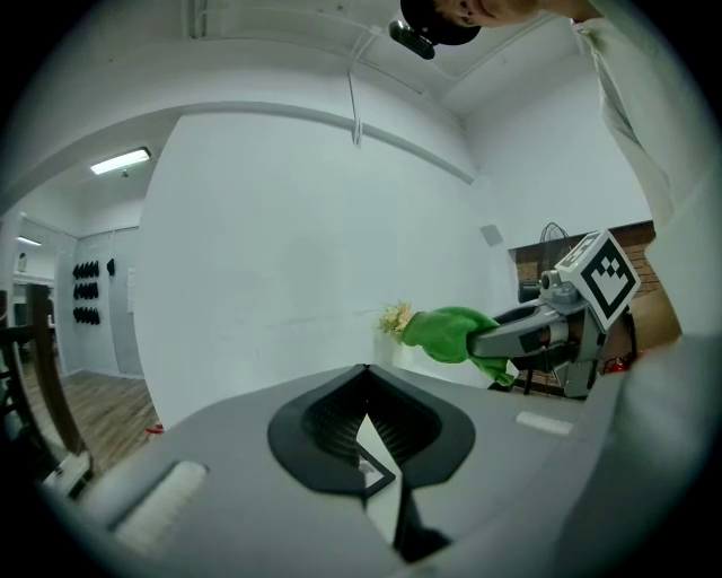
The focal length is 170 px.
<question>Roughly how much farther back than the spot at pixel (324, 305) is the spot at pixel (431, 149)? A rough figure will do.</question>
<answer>Approximately 384mm.</answer>
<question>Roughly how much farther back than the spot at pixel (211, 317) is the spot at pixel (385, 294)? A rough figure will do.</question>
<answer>Approximately 333mm.</answer>
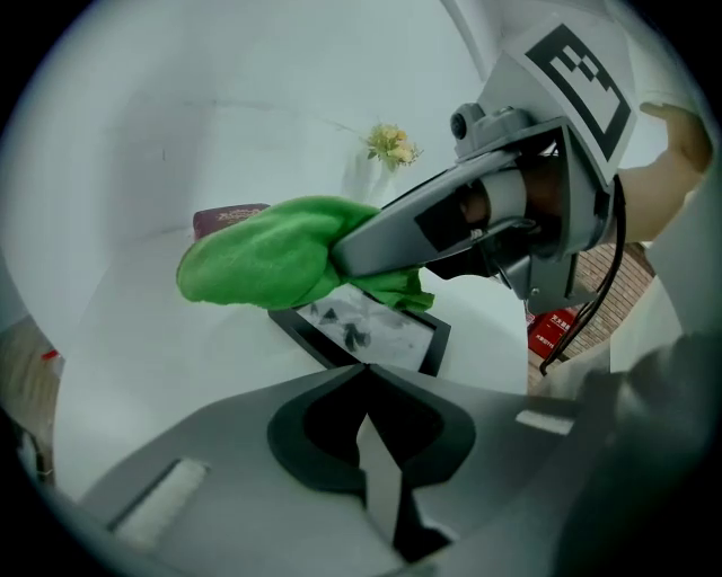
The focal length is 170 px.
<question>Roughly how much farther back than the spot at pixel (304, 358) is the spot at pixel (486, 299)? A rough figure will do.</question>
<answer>Approximately 144mm.</answer>
